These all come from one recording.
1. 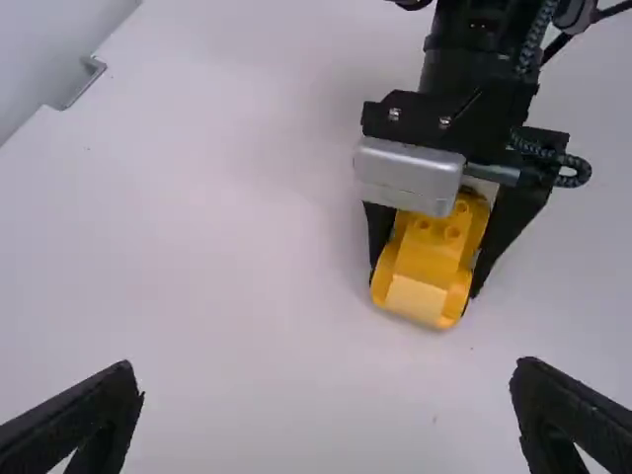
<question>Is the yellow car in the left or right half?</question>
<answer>right</answer>
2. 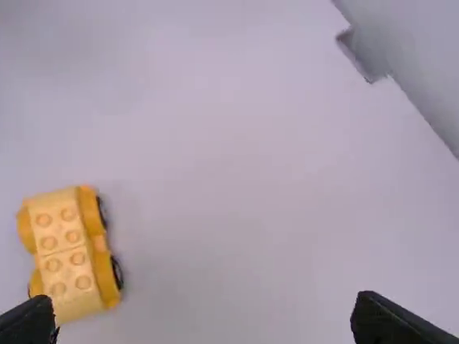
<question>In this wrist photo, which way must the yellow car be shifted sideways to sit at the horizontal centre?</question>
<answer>right</answer>
